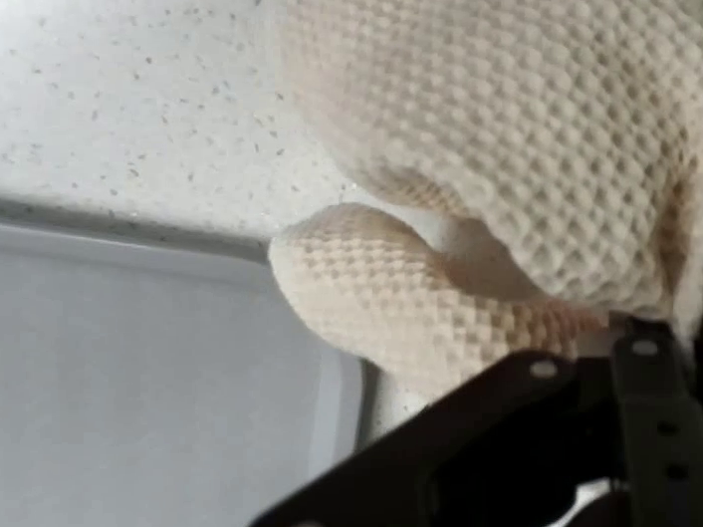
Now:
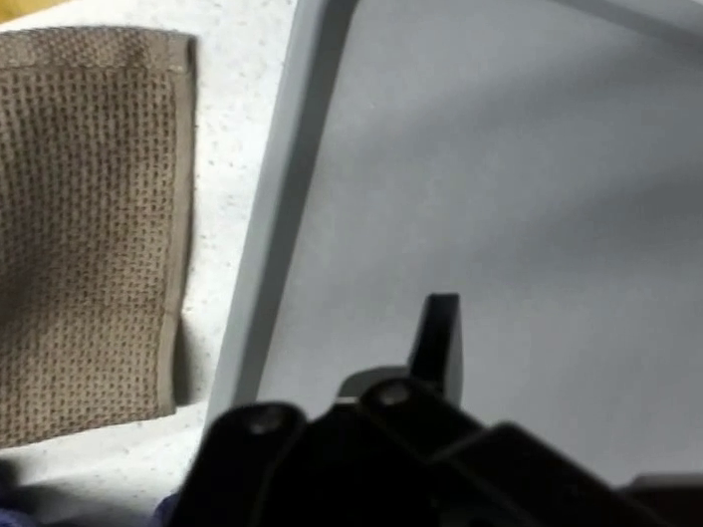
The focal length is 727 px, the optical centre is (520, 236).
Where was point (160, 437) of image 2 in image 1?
out of view
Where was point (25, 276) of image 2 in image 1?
out of view
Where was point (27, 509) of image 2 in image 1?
out of view
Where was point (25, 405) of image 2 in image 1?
out of view
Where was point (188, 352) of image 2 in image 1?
out of view
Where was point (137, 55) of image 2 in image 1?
out of view
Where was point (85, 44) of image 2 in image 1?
out of view
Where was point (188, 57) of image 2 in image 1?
out of view
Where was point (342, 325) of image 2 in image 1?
out of view
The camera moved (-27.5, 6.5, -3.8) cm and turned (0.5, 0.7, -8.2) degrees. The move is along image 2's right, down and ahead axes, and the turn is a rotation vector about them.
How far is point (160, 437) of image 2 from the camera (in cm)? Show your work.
Same point in image 1: out of view, so can't triangulate
Depth by eye ≈ 40.3 cm
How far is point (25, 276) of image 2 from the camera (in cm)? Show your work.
Same point in image 1: out of view, so can't triangulate
Depth by eye ≈ 33.0 cm
